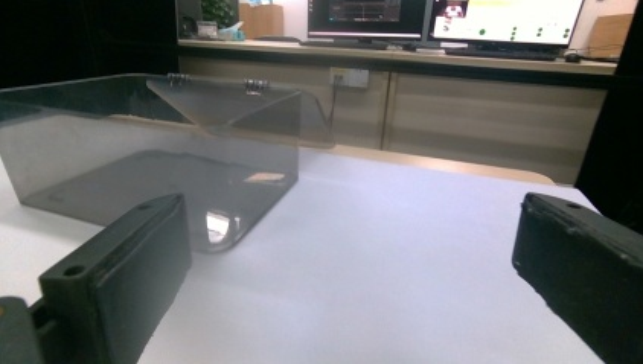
> Could you tell me how far apart point (617,34) and point (17,151) really are (cm)?
approx. 198.3 centimetres
> How far is point (115,250) located from point (73,182) (cm)?
approx. 25.8 centimetres
> What is the distance between the camera and point (617,34) (cm)?
approx. 140.2 centimetres
> Okay, point (89,204) versus point (35,72): which one's closer to the camera?
point (89,204)
> distance from camera to point (46,262) (cm)?
approx. 23.2 centimetres
> distance camera point (115,250)
[cm]
approx. 6.2 centimetres
> From the camera, how far is point (73,182) (cm)?
approx. 26.4 centimetres
> What's the as-the-crow-flies distance from point (35,72) to point (46,262) (cm)?
approx. 137.7 centimetres
